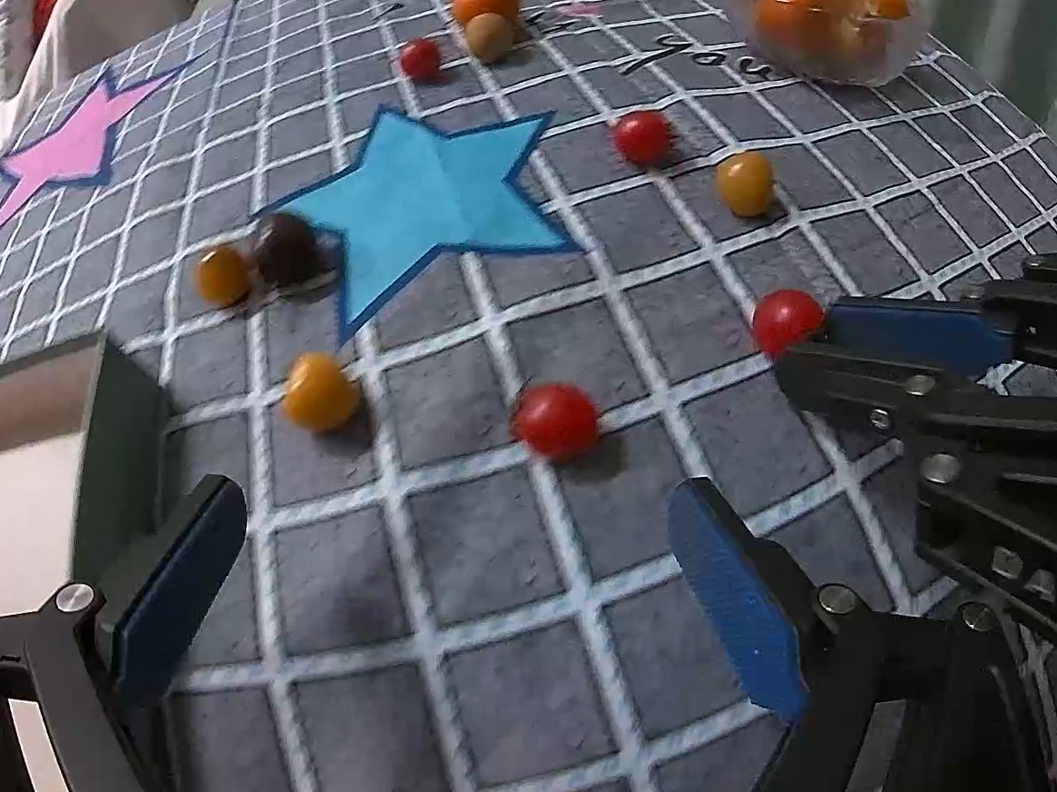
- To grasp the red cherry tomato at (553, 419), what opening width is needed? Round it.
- 1 inch.
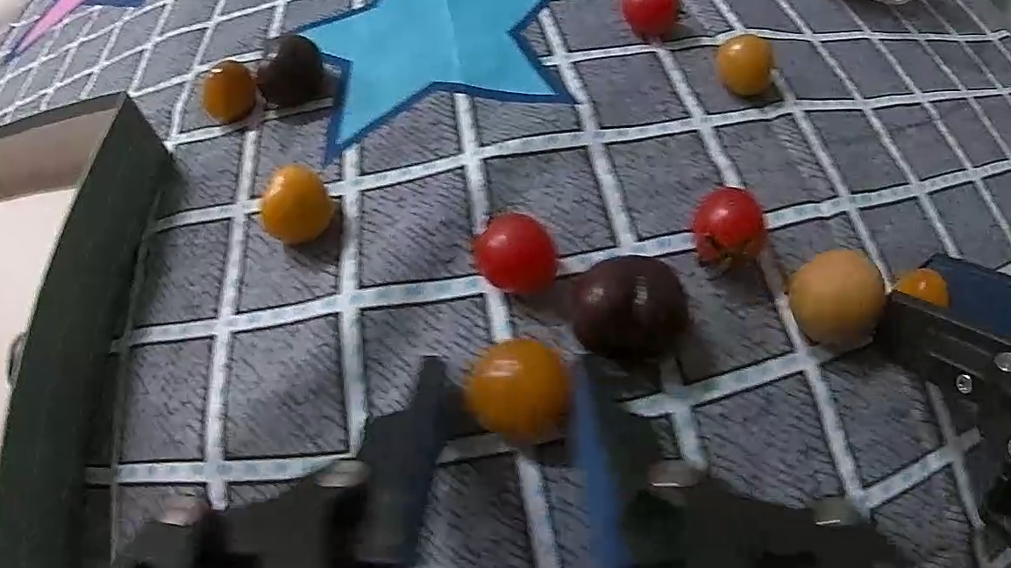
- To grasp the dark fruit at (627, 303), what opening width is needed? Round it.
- 1 inch.
